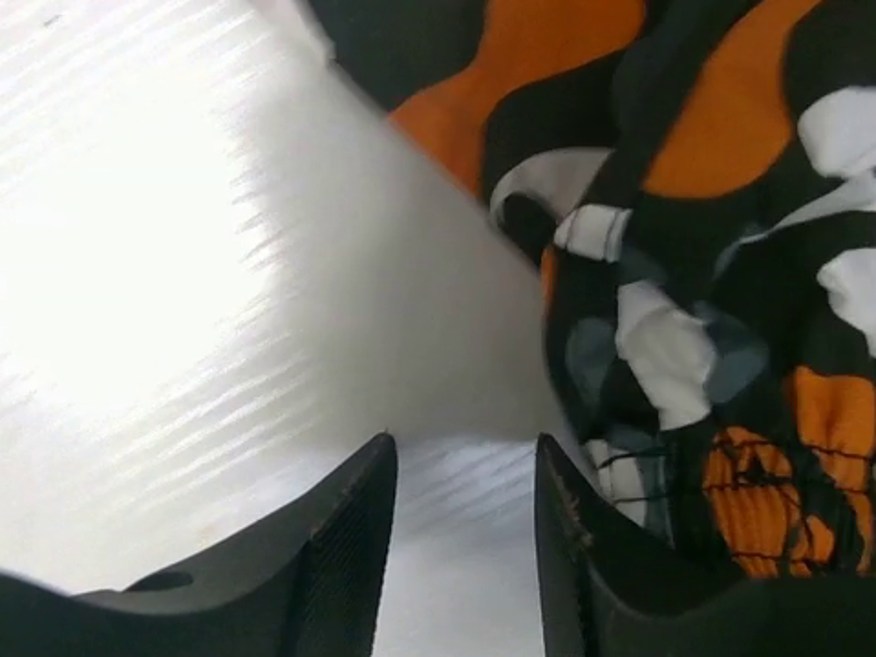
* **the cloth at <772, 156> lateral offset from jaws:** 4.3 cm right
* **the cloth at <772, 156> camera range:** 9.3 cm
